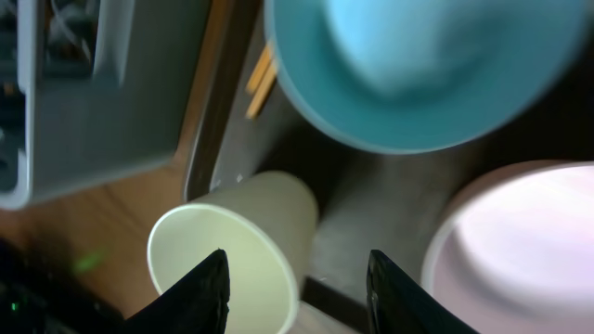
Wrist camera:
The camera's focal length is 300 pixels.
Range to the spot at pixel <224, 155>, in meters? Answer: 0.215 m.
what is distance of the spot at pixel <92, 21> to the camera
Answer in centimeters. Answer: That's 20.4 cm.
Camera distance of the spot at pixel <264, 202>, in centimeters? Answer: Somewhere near 14.8 cm.
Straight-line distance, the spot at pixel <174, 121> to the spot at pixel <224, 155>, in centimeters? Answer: Somewhere around 4.2 cm.
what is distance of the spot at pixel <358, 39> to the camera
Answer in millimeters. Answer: Somewhere near 168 mm.
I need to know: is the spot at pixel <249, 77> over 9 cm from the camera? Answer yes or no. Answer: yes
